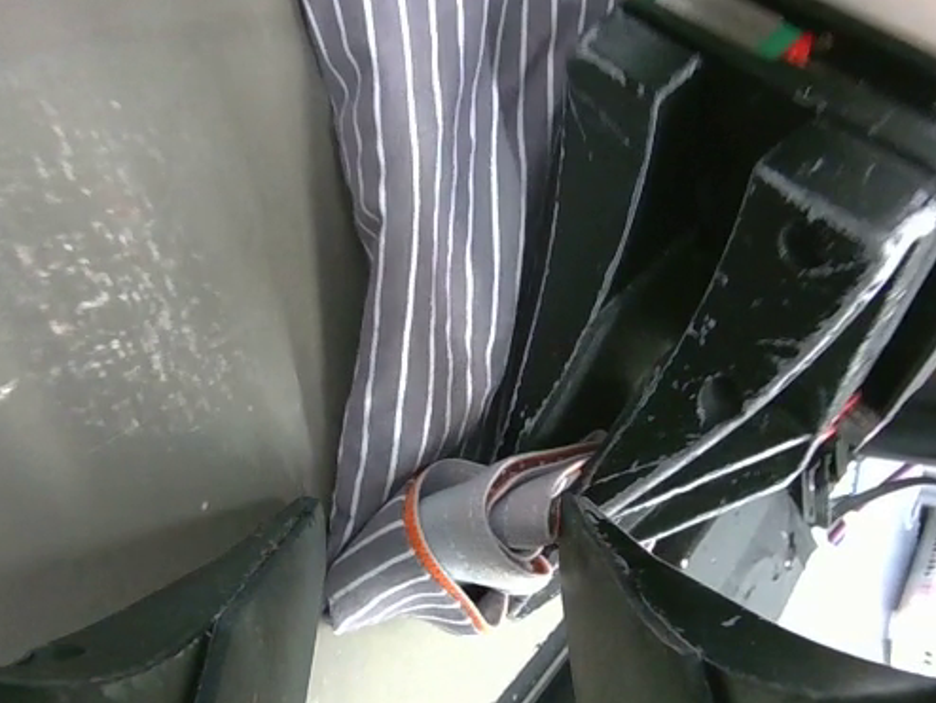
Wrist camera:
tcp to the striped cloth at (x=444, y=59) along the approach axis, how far about 6.4 centimeters
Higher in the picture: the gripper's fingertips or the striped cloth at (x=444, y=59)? the striped cloth at (x=444, y=59)
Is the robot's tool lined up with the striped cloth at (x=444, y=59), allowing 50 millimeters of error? no
